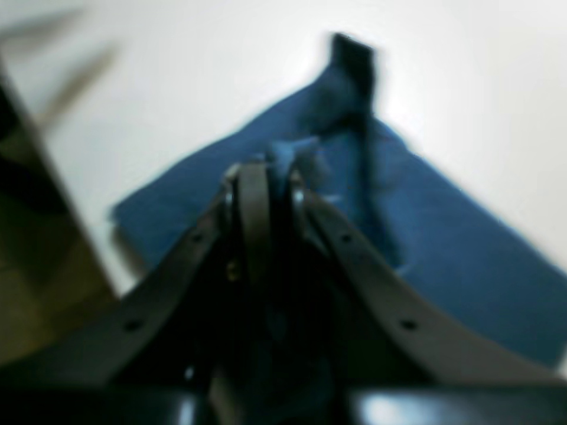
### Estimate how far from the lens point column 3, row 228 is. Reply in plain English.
Around 949 mm.

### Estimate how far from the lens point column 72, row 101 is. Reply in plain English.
Around 222 mm.

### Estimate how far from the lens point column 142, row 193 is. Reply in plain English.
Around 184 mm.

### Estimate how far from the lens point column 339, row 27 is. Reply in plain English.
Around 248 mm.

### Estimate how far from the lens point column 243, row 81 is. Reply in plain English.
Around 230 mm.

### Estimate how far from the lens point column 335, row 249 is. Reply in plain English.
Around 79 mm.

